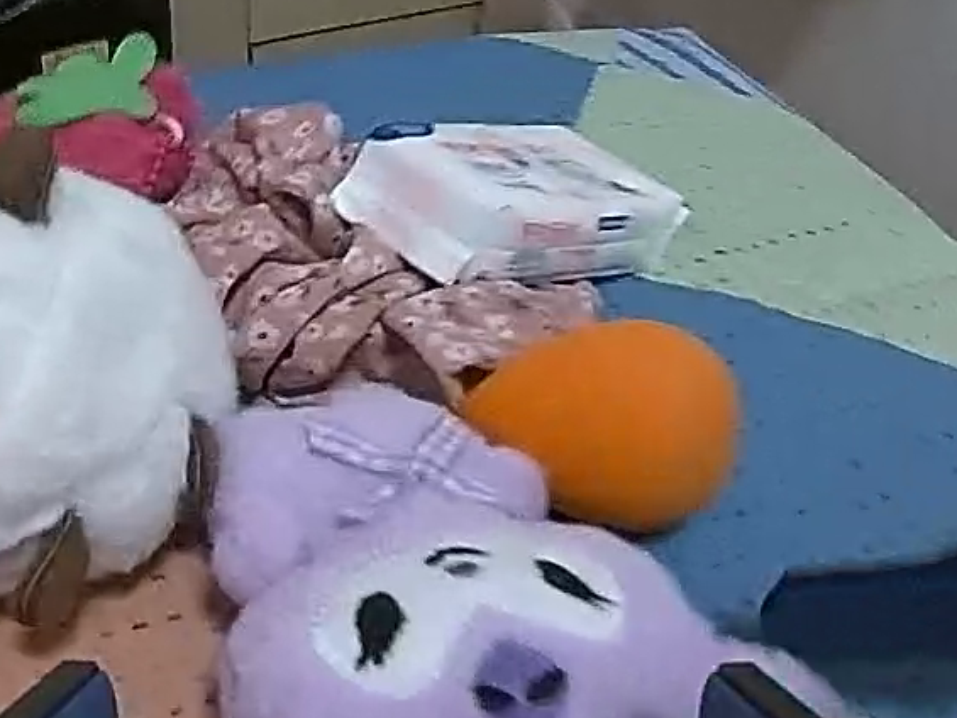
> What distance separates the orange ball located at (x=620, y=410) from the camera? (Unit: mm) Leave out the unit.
224
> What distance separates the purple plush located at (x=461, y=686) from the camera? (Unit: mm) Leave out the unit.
173
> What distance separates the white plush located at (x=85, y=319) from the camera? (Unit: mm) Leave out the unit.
194
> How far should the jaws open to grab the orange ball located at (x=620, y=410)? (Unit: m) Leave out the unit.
0.042
